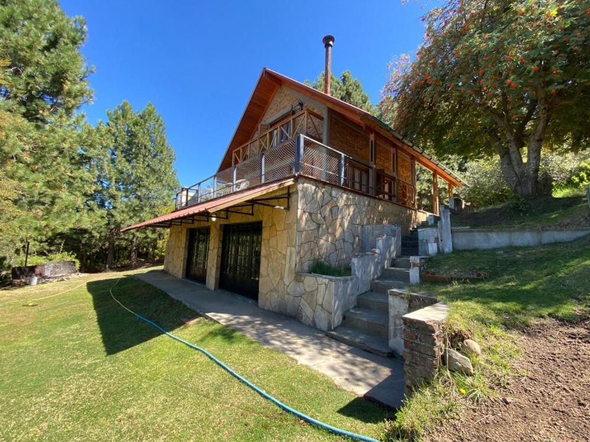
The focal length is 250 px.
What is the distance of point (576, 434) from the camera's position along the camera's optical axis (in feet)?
6.59

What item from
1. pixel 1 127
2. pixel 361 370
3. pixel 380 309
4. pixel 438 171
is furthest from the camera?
pixel 438 171

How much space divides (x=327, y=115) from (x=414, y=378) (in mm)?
9841

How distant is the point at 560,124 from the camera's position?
397 inches

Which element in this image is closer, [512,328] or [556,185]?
[512,328]

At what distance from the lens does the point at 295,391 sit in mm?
3628

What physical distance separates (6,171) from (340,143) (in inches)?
586

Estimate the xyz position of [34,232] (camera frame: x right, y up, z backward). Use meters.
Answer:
(-13.89, -0.60, -13.22)

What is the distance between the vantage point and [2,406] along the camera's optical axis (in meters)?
3.84

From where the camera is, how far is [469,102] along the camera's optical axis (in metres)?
9.72

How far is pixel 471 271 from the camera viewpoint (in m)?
5.58

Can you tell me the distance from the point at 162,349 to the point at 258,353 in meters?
2.27

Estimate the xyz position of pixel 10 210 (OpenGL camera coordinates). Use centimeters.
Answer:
(-1263, 47, -1101)

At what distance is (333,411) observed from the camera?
10.4ft

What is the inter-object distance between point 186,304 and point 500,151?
13.5 m

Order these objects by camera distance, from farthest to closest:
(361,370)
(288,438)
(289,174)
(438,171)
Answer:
(438,171), (289,174), (361,370), (288,438)

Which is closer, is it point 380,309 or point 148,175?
point 380,309

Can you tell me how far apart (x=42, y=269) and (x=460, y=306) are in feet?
79.0

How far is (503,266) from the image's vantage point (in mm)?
5580

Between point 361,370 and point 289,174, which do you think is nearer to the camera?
point 361,370

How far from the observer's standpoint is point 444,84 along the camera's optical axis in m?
9.16

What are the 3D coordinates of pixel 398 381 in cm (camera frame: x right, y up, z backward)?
(156, -242, -381)

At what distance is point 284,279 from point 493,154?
1353cm
